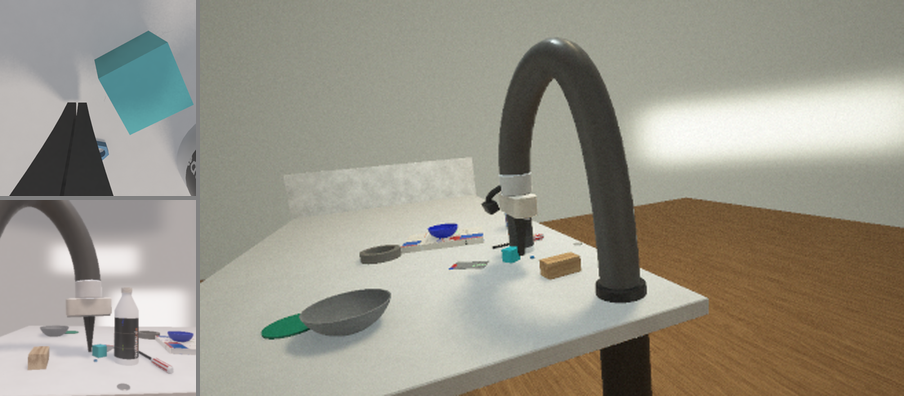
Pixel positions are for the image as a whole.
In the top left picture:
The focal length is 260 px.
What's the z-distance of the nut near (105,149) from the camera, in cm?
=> 14.8 cm.
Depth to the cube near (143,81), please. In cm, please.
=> 10.7 cm.
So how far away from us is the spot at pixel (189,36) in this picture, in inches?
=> 5.2 in.
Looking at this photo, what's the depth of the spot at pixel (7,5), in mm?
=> 120 mm.
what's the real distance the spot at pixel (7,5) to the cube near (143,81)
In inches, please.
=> 2.9 in.
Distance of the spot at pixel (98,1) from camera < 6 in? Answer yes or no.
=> Yes.
